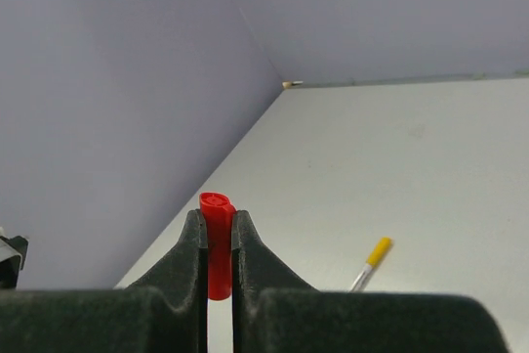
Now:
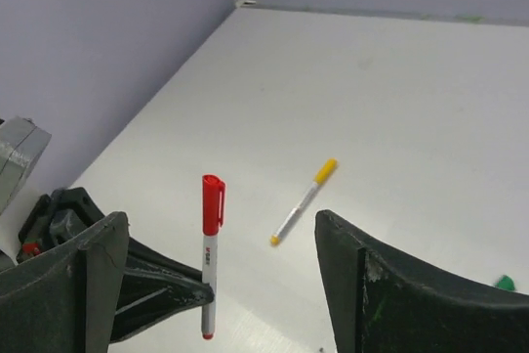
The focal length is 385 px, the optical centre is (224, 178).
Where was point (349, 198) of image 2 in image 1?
[408, 281]
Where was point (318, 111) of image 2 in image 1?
[368, 186]
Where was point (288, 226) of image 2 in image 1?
hidden
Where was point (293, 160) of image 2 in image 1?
[343, 240]
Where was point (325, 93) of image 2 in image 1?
[375, 166]
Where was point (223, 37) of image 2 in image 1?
[271, 118]
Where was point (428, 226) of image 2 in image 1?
[509, 316]
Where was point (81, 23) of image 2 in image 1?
[136, 120]
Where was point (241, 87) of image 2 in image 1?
[289, 166]
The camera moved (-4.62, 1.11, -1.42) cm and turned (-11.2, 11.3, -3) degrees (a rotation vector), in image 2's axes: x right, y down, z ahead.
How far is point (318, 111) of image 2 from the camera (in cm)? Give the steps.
In image 1: (368, 186)
Lens distortion: small
Without the rotation = (368, 186) rotated by (11.2, -11.3, 3) degrees = (289, 117)
Disparity in x = 289 - 318 = -29 px
Pixels from centre = 289 - 224 = 65 px
Depth = (focal length * move right - pixels from centre * move ahead) / disparity = (385 * (-4.62) - 65 * (-1.42)) / (-29) = (-1778.7 - (-92.3)) / (-29) = -1686.4 / (-29) = 58.2 cm
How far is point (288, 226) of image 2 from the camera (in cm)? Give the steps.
In image 1: hidden, so can't triangulate
Estimated depth ≈ 49.0 cm
